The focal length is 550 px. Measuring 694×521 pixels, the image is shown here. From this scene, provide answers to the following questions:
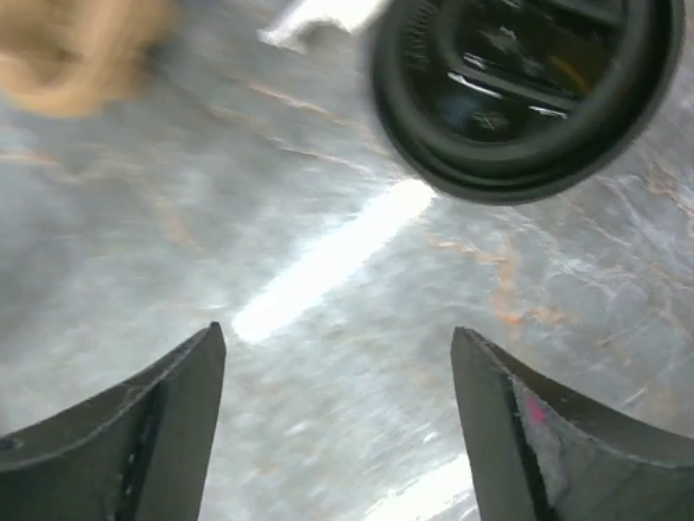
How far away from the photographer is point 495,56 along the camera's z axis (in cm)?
15.0

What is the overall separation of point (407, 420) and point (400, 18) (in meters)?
0.180

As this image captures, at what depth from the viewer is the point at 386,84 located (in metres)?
0.163

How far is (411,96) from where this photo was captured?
15.9 cm

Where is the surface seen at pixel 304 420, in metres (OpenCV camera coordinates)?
(-0.022, 0.082, 0.278)

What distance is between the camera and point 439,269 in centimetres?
25.8

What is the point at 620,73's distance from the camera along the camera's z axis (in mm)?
135

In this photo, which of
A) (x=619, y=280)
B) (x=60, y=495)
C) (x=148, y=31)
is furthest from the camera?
(x=148, y=31)

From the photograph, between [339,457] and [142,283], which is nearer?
[339,457]

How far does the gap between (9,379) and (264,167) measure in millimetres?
220

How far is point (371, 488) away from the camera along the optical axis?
267 millimetres

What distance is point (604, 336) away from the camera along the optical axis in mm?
235

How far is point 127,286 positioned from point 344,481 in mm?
164

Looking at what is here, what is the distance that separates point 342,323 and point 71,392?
0.179 m

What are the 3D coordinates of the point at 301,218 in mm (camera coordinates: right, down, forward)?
(-23, -22, 280)

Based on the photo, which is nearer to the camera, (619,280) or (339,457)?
(619,280)

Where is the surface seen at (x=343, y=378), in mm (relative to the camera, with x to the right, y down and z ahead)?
(-2, 59, 272)

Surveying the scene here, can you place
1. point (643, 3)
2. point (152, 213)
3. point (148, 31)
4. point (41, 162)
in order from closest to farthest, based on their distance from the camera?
point (643, 3)
point (148, 31)
point (152, 213)
point (41, 162)

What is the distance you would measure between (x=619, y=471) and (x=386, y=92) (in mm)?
128

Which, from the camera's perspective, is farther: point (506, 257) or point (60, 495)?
point (506, 257)

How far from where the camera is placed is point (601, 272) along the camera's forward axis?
236mm

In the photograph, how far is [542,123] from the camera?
145 mm

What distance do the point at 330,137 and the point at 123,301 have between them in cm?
15.4
